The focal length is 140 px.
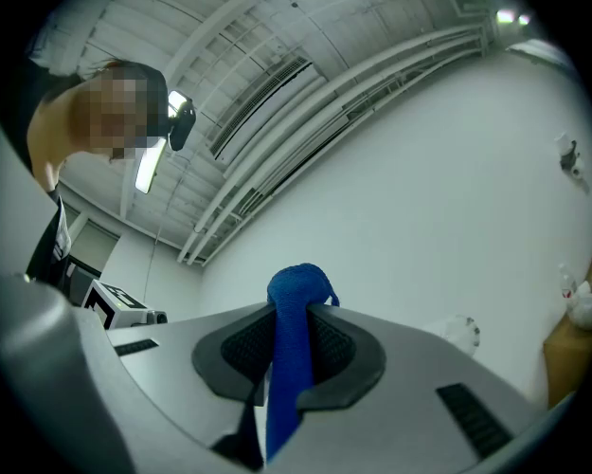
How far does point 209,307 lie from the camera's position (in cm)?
161.0

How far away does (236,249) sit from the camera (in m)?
1.71

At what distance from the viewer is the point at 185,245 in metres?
1.82

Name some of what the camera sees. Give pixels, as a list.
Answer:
- blue cloth (299,284)
- toilet brush (460,331)
- cardboard box (574,359)
- white wall (439,183)

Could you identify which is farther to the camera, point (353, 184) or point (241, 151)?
point (241, 151)

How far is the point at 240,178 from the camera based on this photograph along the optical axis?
4.429 ft

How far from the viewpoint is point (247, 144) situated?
1170mm

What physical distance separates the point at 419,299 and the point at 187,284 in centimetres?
278.4

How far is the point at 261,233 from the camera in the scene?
4.779 feet

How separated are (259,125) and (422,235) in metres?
1.50

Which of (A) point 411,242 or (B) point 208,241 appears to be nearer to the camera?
(A) point 411,242

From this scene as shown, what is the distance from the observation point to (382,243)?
0.67 meters

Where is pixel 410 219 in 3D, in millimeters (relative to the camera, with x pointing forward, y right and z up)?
(608, 580, 85)

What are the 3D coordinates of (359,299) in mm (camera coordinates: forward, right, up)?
(631, 307, -302)

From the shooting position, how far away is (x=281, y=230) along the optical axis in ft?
4.13

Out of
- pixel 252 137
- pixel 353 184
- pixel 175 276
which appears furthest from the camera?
pixel 175 276

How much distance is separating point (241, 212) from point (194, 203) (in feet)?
2.42

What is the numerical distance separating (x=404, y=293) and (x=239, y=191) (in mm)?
1599
